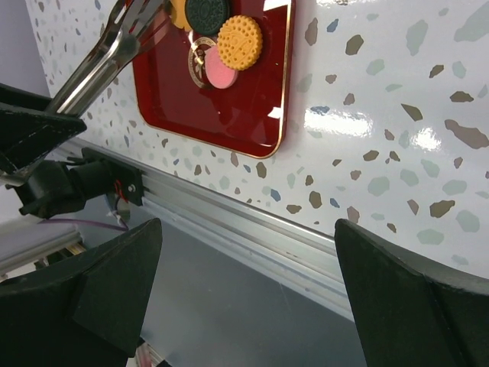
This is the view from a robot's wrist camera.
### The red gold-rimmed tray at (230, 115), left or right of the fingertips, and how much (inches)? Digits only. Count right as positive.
-0.9

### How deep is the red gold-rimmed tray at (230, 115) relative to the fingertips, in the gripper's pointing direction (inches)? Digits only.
7.8

